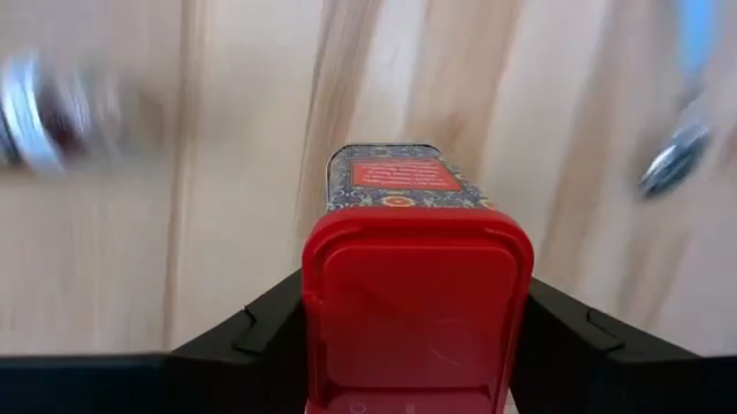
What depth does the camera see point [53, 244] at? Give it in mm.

169 millimeters.

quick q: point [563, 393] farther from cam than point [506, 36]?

No.

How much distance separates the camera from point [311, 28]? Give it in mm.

161 millimeters.

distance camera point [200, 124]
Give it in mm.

165 millimeters.

